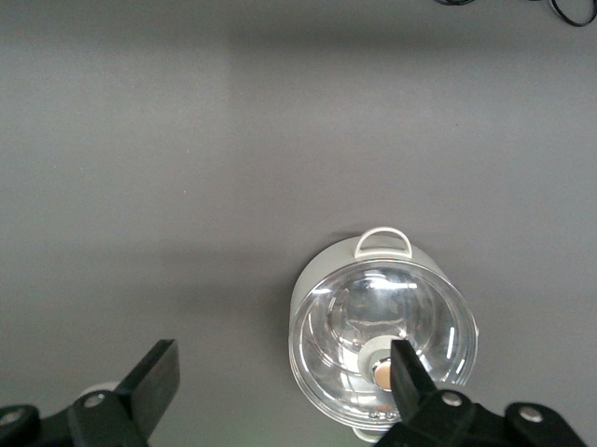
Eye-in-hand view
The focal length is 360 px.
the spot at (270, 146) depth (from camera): 0.55 m.
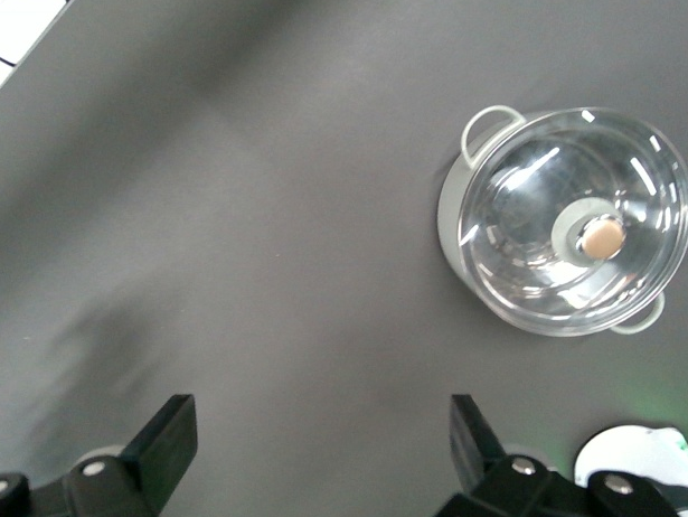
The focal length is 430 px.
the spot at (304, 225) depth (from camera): 0.59 m.
